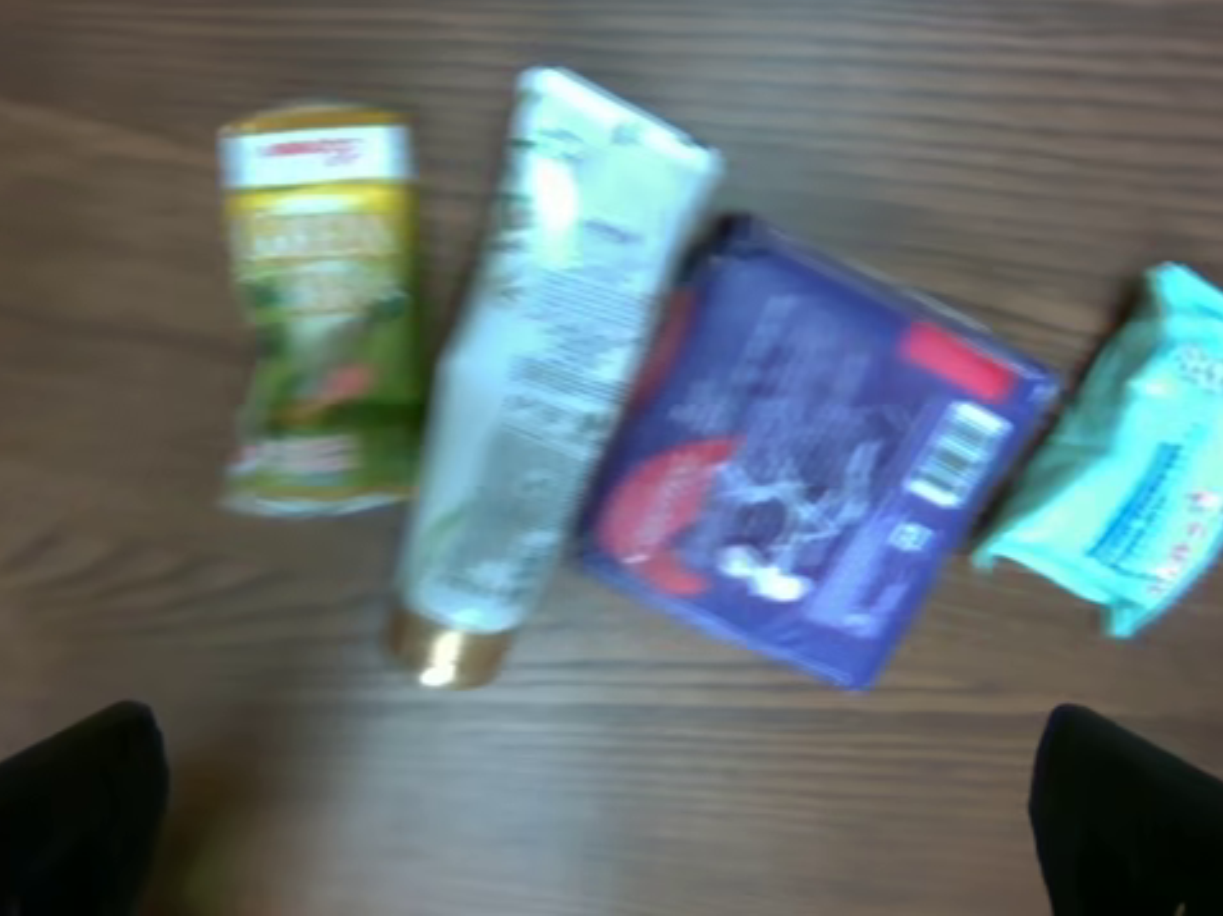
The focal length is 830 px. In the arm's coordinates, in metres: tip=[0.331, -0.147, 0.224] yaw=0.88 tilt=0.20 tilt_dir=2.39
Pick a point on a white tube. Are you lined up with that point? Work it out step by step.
White tube: at (610, 175)
Spot straight below the gripper: (577, 411)
Error right in the image: about 0.010 m
Error up in the image: about 0.077 m
Image right, in the arm's axes = (cos(yaw), sin(yaw)) = (cos(0.88), sin(0.88)) = (0.637, 0.771)
Image up, in the arm's axes = (-sin(yaw), cos(yaw)) = (-0.771, 0.637)
Move = error right * image right + error up * image up = 0.010 * (0.637, 0.771) + 0.077 * (-0.771, 0.637) = (-0.053, 0.057) m
Goal = tip + move = (0.331, -0.147) + (-0.053, 0.057) = (0.278, -0.090) m
Distance to move = sqrt((-0.053)^2 + 0.057^2) = 0.078 m
Lined up (within 0.02 m)? 0.078 >= 0.02, so no
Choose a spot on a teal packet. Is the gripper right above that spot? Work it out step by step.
Teal packet: at (1188, 428)
Spot straight below the gripper: (577, 411)
Error right in the image: about 0.218 m
Error up in the image: about -0.006 m
Image right, in the arm's axes = (cos(yaw), sin(yaw)) = (cos(0.88), sin(0.88)) = (0.637, 0.771)
Image up, in the arm's axes = (-sin(yaw), cos(yaw)) = (-0.771, 0.637)
Move = error right * image right + error up * image up = 0.218 * (0.637, 0.771) + (-0.006) * (-0.771, 0.637) = (0.143, 0.164) m
Goal = tip + move = (0.331, -0.147) + (0.143, 0.164) = (0.474, 0.017) m
Distance to move = sqrt(0.143^2 + 0.164^2) = 0.218 m
Lined up (within 0.02 m)? 0.218 >= 0.02, so no
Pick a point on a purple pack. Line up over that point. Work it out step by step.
Purple pack: at (835, 408)
Spot straight below the gripper: (577, 411)
Error right in the image: about 0.081 m
Error up in the image: about 0.006 m
Image right, in the arm's axes = (cos(yaw), sin(yaw)) = (cos(0.88), sin(0.88)) = (0.637, 0.771)
Image up, in the arm's axes = (-sin(yaw), cos(yaw)) = (-0.771, 0.637)
Move = error right * image right + error up * image up = 0.081 * (0.637, 0.771) + 0.006 * (-0.771, 0.637) = (0.047, 0.066) m
Goal = tip + move = (0.331, -0.147) + (0.047, 0.066) = (0.378, -0.081) m
Distance to move = sqrt(0.047^2 + 0.066^2) = 0.081 m
Lined up already (within 0.02 m)? 0.081 >= 0.02, so no
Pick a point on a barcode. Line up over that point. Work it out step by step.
Barcode: at (973, 428)
Spot straight below the gripper: (577, 411)
Error right in the image: about 0.126 m
Error up in the image: about -0.001 m
Image right, in the arm's axes = (cos(yaw), sin(yaw)) = (cos(0.88), sin(0.88)) = (0.637, 0.771)
Image up, in the arm's axes = (-sin(yaw), cos(yaw)) = (-0.771, 0.637)
Move = error right * image right + error up * image up = 0.126 * (0.637, 0.771) + (-0.001) * (-0.771, 0.637) = (0.081, 0.097) m
Goal = tip + move = (0.331, -0.147) + (0.081, 0.097) = (0.412, -0.050) m
Distance to move = sqrt(0.081^2 + 0.097^2) = 0.126 m
Lined up already (within 0.02 m)? 0.126 >= 0.02, so no
